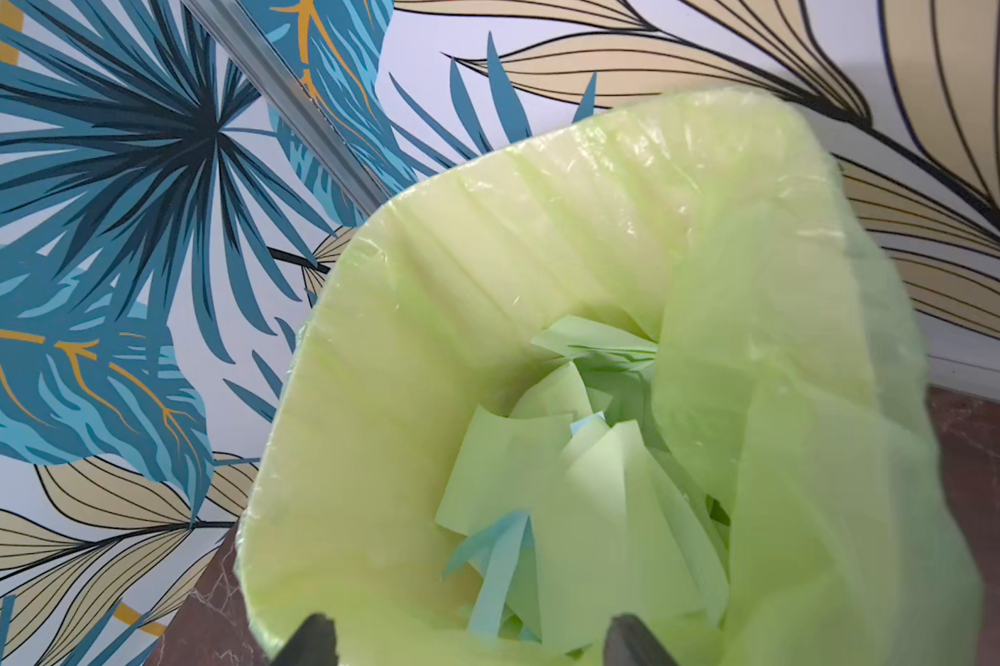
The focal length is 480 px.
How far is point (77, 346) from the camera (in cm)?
48.4
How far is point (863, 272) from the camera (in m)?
0.12
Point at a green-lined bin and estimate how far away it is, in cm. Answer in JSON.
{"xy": [536, 170], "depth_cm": 22.5}
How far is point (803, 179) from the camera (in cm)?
14.2
